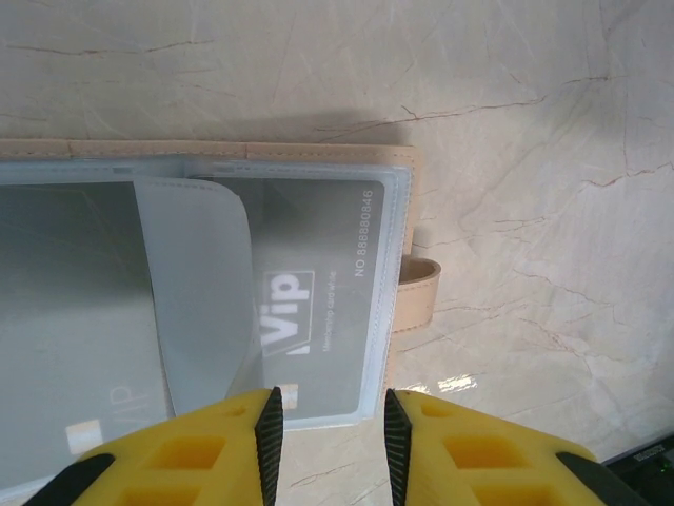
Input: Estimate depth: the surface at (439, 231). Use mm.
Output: Its depth is about 166 mm.
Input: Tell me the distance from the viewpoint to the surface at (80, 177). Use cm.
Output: Looks like 9.8 cm.
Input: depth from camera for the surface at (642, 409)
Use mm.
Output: I'd say 342 mm.
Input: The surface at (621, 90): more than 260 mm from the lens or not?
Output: no
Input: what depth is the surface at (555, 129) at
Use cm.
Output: Its depth is about 17.2 cm.
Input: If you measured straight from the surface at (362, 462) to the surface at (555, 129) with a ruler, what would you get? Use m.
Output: That's roughly 0.176 m.
